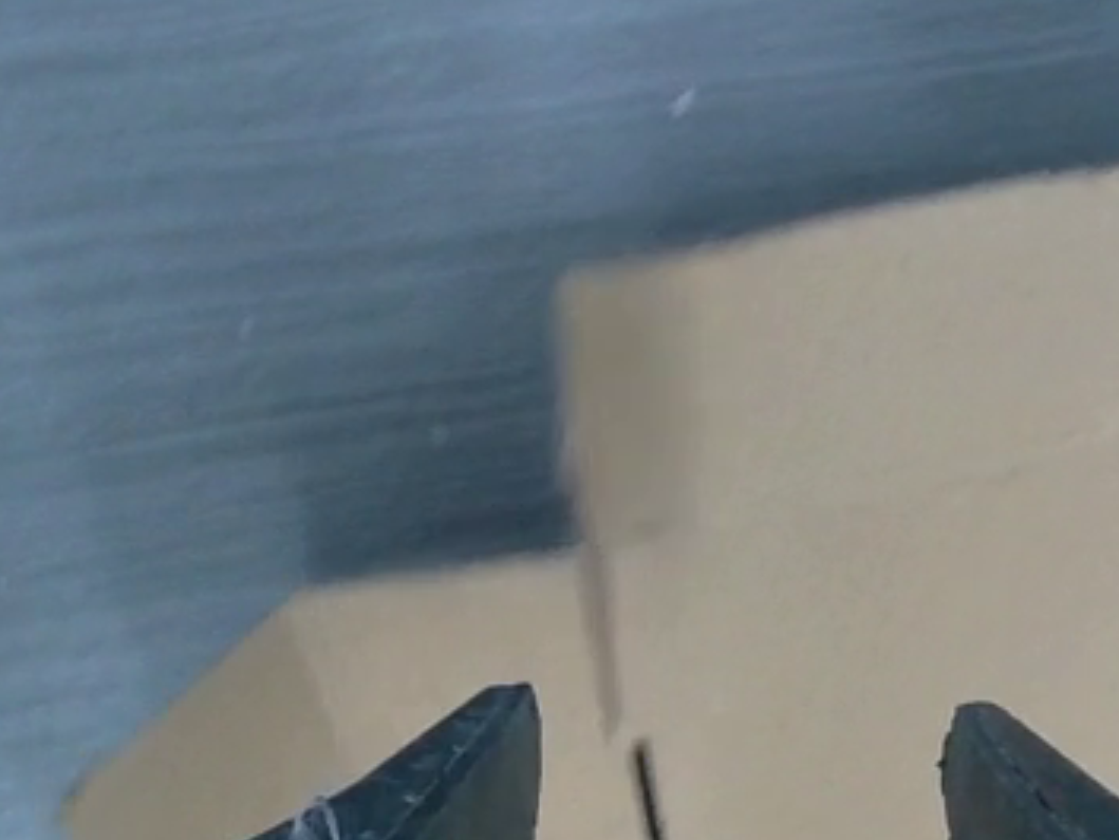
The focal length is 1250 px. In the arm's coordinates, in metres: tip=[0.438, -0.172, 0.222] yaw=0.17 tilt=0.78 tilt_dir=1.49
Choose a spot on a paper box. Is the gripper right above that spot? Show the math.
Paper box: pixel (1095, 461)
Going straight down, the gripper lands at: (557, 525)
Error right in the image ≈ 0.105 m
Error up in the image ≈ 0.023 m
Image right, in the arm's axes = (cos(yaw), sin(yaw)) = (cos(0.17), sin(0.17)) = (0.986, 0.169)
Image up, in the arm's axes = (-sin(yaw), cos(yaw)) = (-0.169, 0.986)
Move = error right × image right + error up × image up = 0.105 × (0.986, 0.169) + 0.023 × (-0.169, 0.986) = (0.100, 0.040) m
Target = tip + move = (0.438, -0.172) + (0.100, 0.040) = (0.538, -0.132) m
Distance to move = √(0.100² + 0.040²) = 0.108 m
Lined up (within 0.02 m)? 0.108 ≥ 0.02, so no
